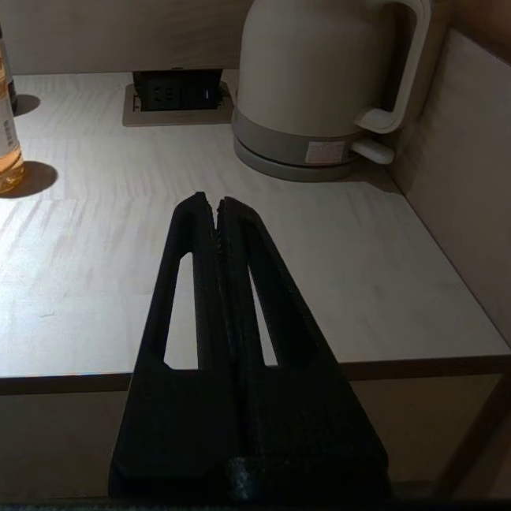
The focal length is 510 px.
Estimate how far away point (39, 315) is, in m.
0.363
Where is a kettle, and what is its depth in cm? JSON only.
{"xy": [311, 116], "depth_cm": 45.7}
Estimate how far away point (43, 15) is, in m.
0.681
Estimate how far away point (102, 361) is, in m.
0.332
